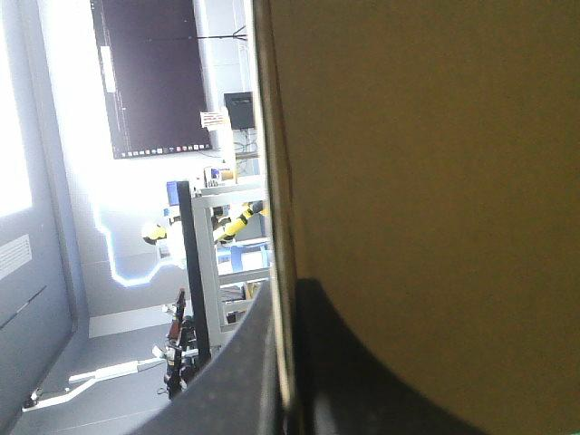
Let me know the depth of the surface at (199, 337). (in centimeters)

Approximately 190 cm

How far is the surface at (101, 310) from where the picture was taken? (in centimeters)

Approximately 530 cm

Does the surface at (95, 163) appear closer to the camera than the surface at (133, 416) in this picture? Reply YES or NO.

NO

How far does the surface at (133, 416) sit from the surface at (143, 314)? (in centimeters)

Approximately 144 cm

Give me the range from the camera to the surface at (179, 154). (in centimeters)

Approximately 518 cm

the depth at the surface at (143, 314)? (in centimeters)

Approximately 542 cm

